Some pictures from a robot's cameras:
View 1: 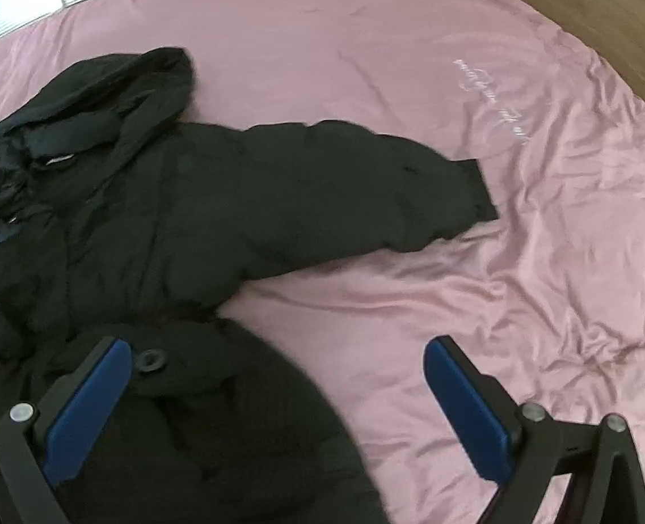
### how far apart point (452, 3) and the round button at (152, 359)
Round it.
about 90 centimetres

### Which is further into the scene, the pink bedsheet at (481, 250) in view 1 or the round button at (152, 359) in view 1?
the pink bedsheet

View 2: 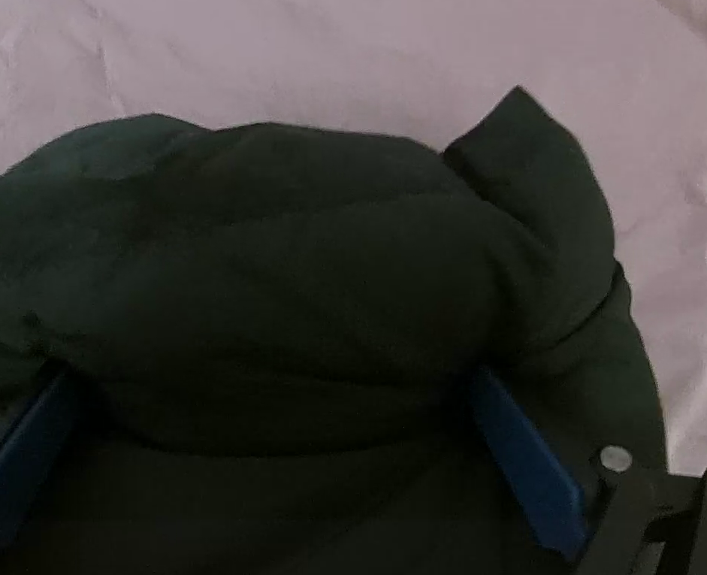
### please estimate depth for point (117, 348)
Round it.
about 10 centimetres

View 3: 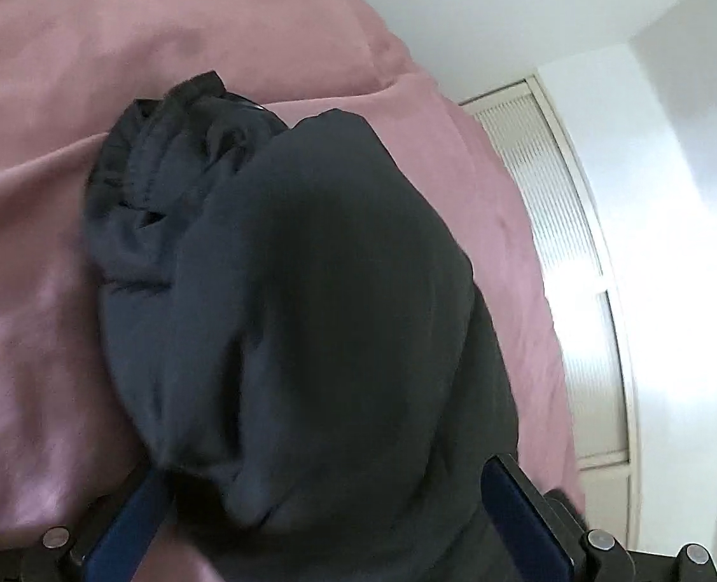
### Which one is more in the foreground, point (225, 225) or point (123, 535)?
point (123, 535)

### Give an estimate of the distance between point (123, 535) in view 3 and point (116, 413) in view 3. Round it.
about 3 centimetres

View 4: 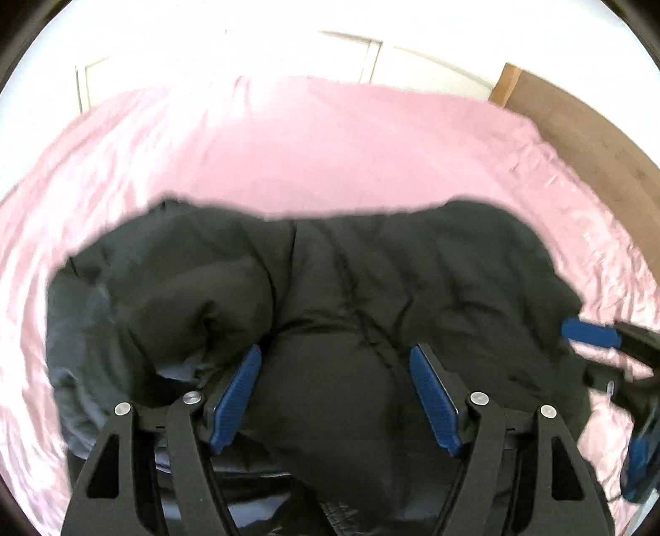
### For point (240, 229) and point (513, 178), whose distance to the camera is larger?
point (513, 178)

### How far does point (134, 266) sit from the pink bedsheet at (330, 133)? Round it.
about 50 centimetres

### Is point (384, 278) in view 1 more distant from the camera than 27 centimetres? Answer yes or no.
yes

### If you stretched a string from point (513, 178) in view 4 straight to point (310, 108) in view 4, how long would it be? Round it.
about 58 centimetres

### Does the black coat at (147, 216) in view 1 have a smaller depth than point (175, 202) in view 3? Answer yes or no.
no

